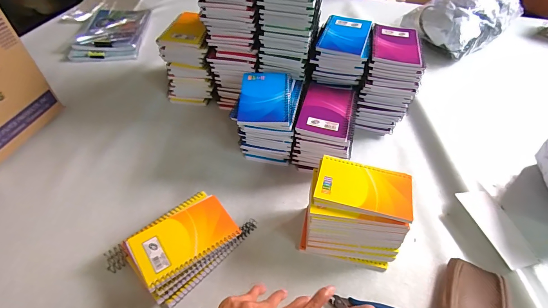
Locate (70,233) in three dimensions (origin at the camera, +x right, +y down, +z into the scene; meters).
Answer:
(-0.306, 0.120, 0.460)

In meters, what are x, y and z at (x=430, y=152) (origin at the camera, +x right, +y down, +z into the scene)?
(0.308, -0.003, 0.582)

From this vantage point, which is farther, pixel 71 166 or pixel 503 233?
pixel 71 166

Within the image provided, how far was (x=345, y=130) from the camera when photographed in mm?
472

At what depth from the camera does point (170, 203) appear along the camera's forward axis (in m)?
0.501

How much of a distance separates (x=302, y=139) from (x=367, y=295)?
252 mm

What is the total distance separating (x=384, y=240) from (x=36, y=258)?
0.488 meters

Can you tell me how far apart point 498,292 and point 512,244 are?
99 mm

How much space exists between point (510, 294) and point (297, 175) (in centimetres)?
35.4

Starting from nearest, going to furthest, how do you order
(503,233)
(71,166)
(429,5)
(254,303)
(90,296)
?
1. (254,303)
2. (90,296)
3. (503,233)
4. (71,166)
5. (429,5)

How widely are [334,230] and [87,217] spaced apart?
38.2cm

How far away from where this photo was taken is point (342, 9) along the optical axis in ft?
3.447

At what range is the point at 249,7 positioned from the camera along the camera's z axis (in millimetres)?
503

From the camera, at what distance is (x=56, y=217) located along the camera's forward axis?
1.571 feet

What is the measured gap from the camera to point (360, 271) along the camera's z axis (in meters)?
0.432

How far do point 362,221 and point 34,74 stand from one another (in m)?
0.623

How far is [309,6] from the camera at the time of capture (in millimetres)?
484

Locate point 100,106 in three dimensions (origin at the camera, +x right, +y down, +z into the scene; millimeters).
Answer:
(-366, -101, 650)

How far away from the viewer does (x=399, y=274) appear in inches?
16.89

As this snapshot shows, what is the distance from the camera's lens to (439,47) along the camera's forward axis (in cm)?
84.3

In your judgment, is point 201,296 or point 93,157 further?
point 93,157

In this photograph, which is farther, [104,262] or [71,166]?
[71,166]

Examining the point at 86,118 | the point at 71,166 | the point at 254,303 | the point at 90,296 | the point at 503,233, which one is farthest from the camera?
the point at 86,118
